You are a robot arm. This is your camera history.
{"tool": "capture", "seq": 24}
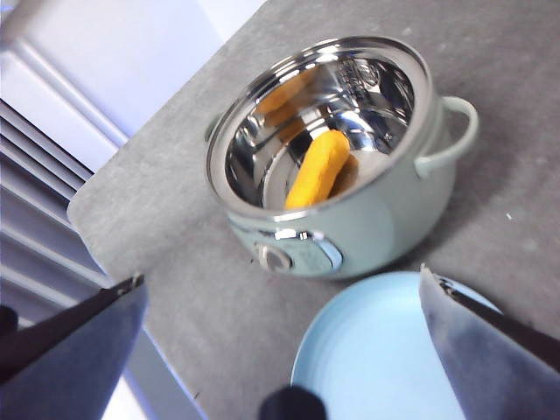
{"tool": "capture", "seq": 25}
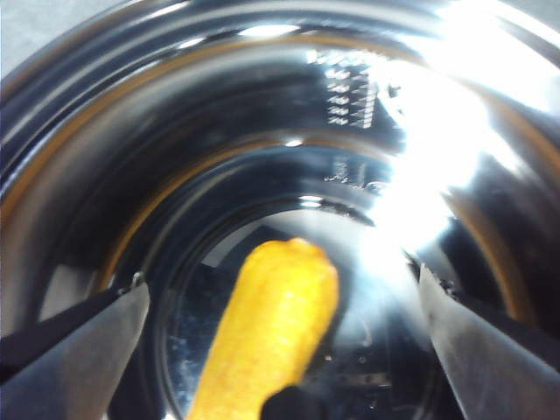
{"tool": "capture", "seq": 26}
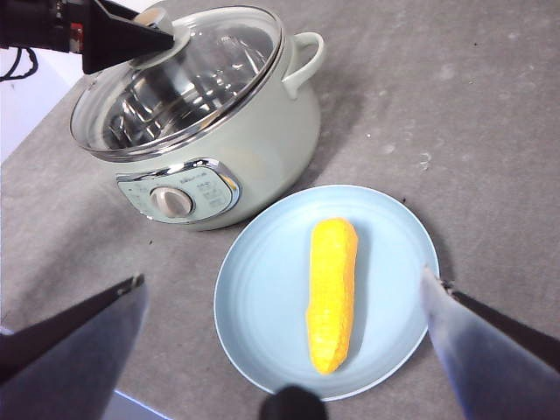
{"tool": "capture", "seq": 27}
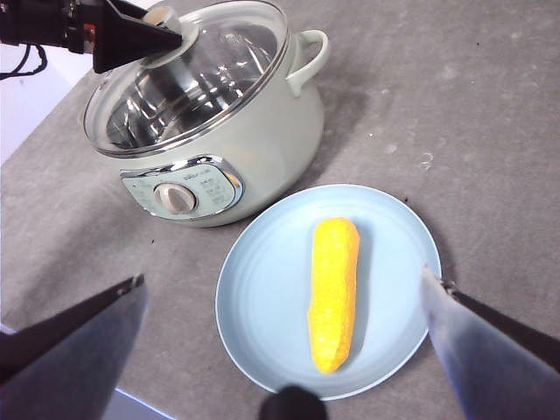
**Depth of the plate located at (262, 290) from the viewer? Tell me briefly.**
377 millimetres, roughly.

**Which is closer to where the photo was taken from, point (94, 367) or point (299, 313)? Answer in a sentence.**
Point (94, 367) is closer to the camera.

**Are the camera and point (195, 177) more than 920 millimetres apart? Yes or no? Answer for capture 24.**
No.

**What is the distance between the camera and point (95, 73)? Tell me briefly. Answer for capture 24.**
1290 millimetres, roughly.

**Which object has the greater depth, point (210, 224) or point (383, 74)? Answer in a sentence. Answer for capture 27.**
Point (383, 74) is farther.

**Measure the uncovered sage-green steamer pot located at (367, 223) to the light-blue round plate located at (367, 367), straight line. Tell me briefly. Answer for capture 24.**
Somewhere around 134 millimetres.

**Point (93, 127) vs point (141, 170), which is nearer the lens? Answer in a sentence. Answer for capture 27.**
The closer one is point (141, 170).

